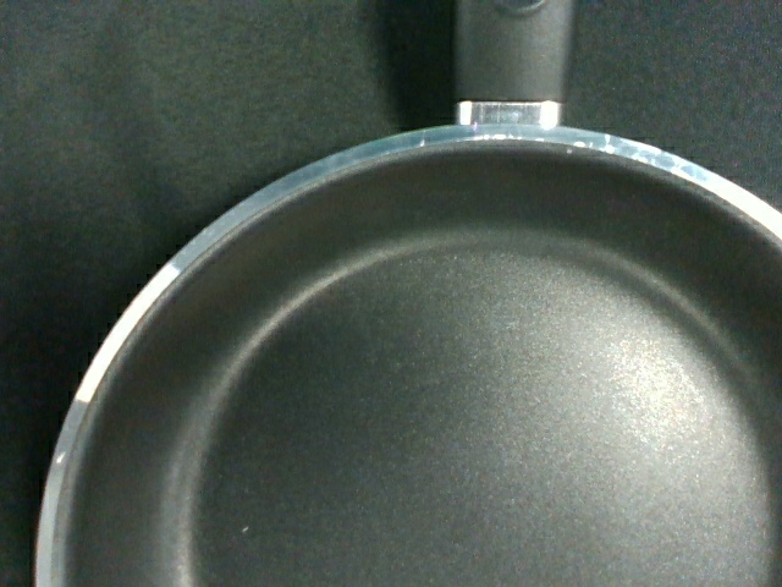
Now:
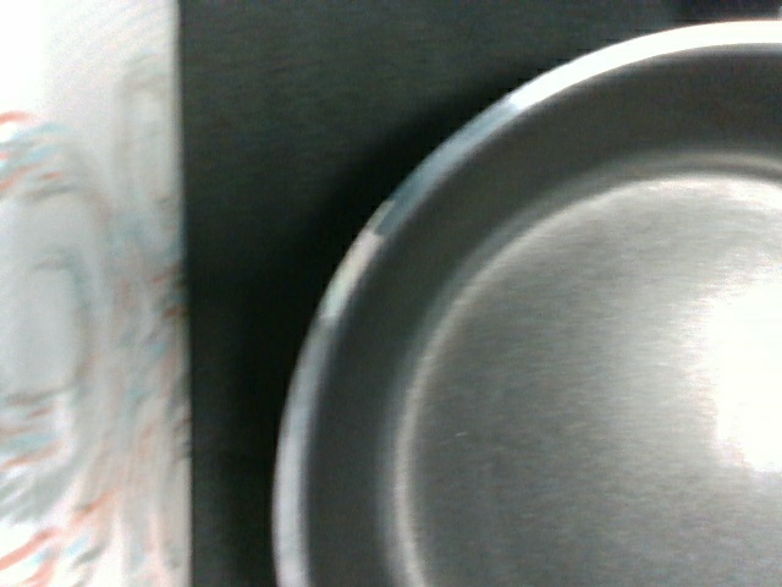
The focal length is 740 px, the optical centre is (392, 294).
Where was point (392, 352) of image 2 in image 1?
[154, 468]
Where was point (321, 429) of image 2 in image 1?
[78, 560]
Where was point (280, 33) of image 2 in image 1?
[16, 186]
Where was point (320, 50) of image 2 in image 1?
[55, 195]
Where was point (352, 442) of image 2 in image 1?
[122, 561]
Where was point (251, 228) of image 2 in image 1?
[18, 368]
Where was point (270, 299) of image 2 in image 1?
[47, 431]
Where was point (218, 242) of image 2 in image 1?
out of view
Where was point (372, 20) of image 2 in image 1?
[98, 159]
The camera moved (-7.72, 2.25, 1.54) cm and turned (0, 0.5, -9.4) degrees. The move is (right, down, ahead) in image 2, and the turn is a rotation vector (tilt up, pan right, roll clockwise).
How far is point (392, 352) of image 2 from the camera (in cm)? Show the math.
In image 1: (154, 468)
Lens distortion: small
Corrected for the turn = (154, 468) rotated by (0, -0.5, 9.4) degrees = (122, 427)
Disparity in x = 122 − 392 = -270 px
Pixels from centre = 122 − 392 = -270 px
Depth = (focal length × move right − pixels from centre × move ahead) / disparity = (740 × (-7.72) − (-270) × 1.54) / (-270) = (-5712.8 − (-415.8)) / (-270) = -5297 / (-270) = 19.6 cm
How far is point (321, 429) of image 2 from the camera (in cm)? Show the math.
In image 1: (78, 560)
Lens distortion: small
Corrected for the turn = (78, 560) rotated by (0, -0.5, 9.4) degrees = (31, 505)
Disparity in x = 31 − 321 = -290 px
Pixels from centre = 31 − 392 = -361 px
Depth = (focal length × move right − pixels from centre × move ahead) / disparity = (740 × (-7.72) − (-361) × 1.54) / (-290) = (-5712.8 − (-555.94)) / (-290) = -5156.86 / (-290) = 17.8 cm
